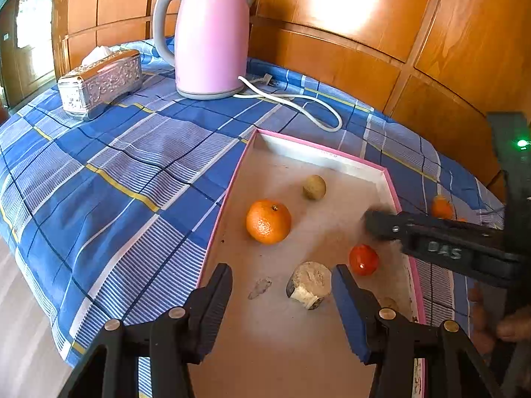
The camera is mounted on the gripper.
The small red fruit near <364, 260>, when compared with the pink kettle in the photo, sits on the right.
Toward the pink-rimmed tray near <281, 368>, the beige ball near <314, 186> must move in the image in this vertical direction: down.
toward the pink-rimmed tray near <281, 368>, the camera-relative depth direction for the pink kettle: closer
Compared with the pink kettle, the beige ball sits to the right in the photo.
Vertical direction in the photo, the beige ball to the small red fruit near <364, 260>: down.
Pushing the beige ball to the pink-rimmed tray near <281, 368> moves it, in depth from the camera, closer
